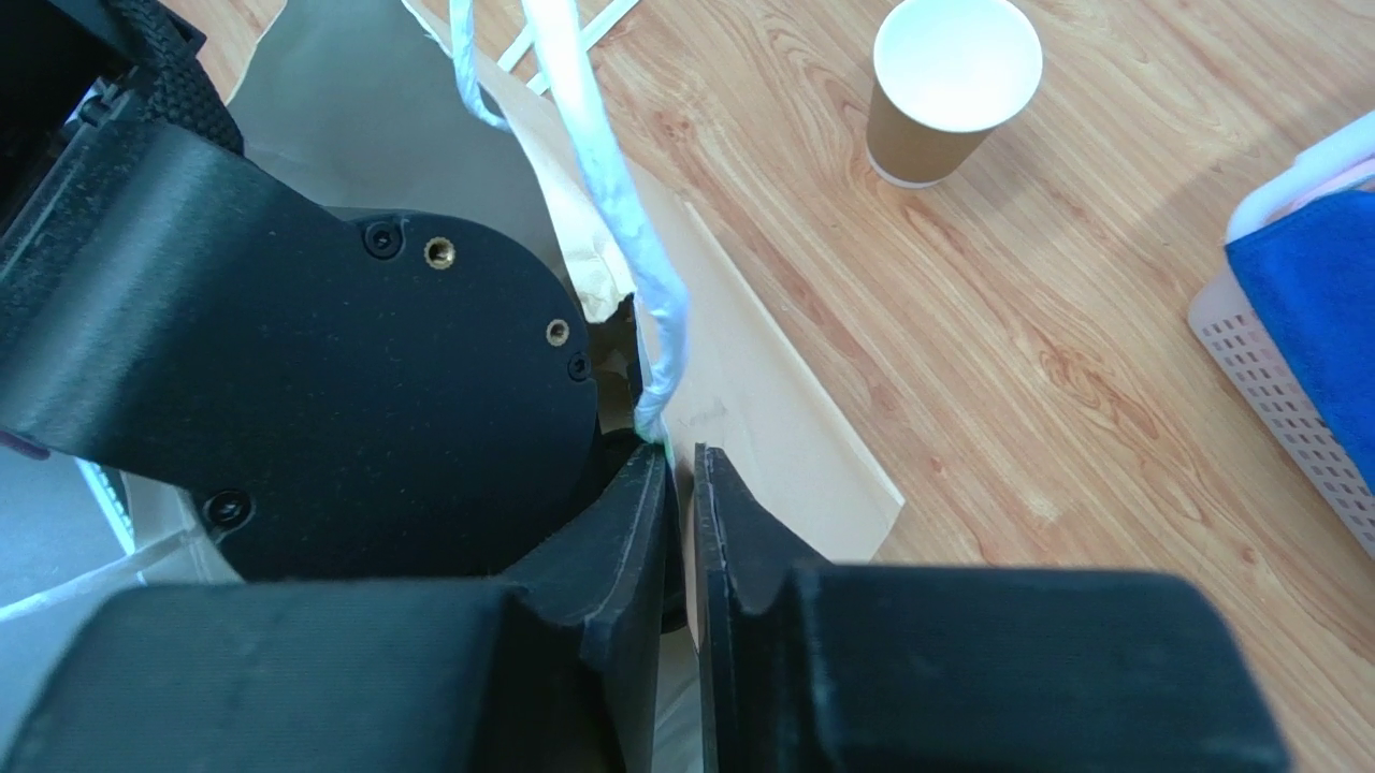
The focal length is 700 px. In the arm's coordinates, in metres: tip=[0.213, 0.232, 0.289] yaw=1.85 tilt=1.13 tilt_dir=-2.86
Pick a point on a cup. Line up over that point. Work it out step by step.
Cup: at (957, 46)
Where the gripper would land: (691, 526)
Offset right in the picture ≈ 0.149 m
Offset up in the picture ≈ 0.248 m
Picture right, in the arm's axes = (cos(yaw), sin(yaw)) = (cos(1.85), sin(1.85)) = (-0.276, 0.961)
Picture up, in the arm's axes = (-sin(yaw), cos(yaw)) = (-0.961, -0.276)
Move = offset right * picture right + offset up * picture up = 0.149 * (-0.276, 0.961) + 0.248 * (-0.961, -0.276) = (-0.279, 0.075) m
New position = tip + move = (0.213, 0.232) + (-0.279, 0.075) = (-0.066, 0.307) m
Distance to move = sqrt((-0.279)^2 + 0.075^2) = 0.289 m
Lined up already (within 0.02 m)? 0.289 >= 0.02, so no
